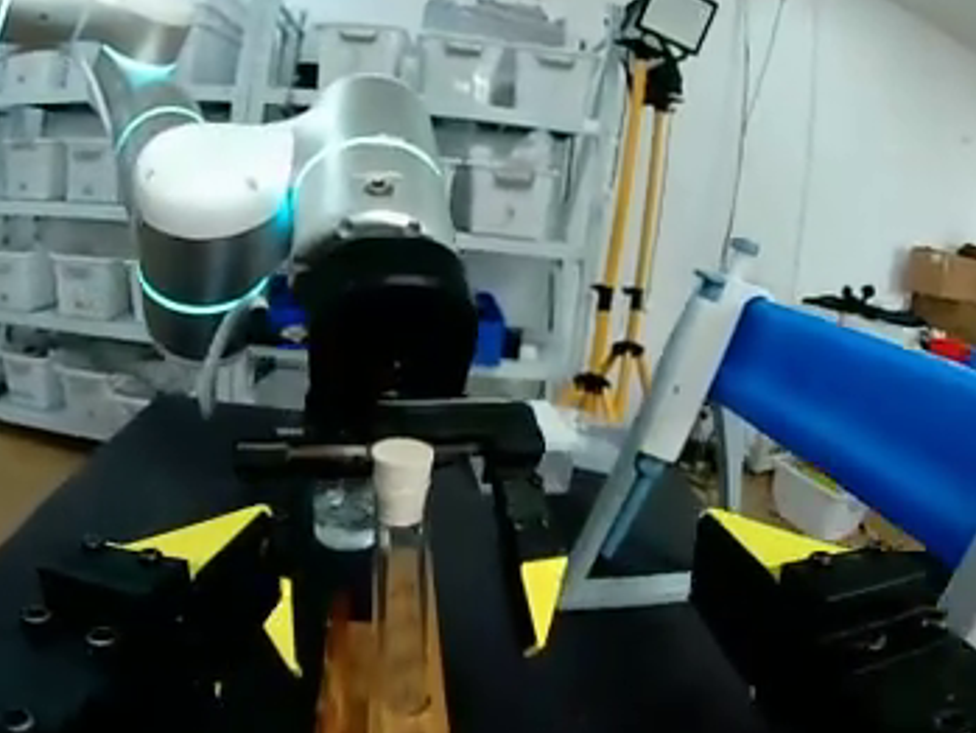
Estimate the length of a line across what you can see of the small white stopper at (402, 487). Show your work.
True size ~ 3.1 cm
Edges: (402, 437), (402, 524)
Size in pixels = 524 - 437 = 87 px
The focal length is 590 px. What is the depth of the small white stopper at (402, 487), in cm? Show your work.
Depth = focal length * true size / size in pixels = 590 * 3.1 / 87 = 21.0 cm
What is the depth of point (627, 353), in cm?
211.9
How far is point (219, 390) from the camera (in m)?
1.88
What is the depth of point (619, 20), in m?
1.75
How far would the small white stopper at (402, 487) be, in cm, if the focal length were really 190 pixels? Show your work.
Depth = focal length * true size / size in pixels = 190 * 3.1 / 87 = 6.8 cm
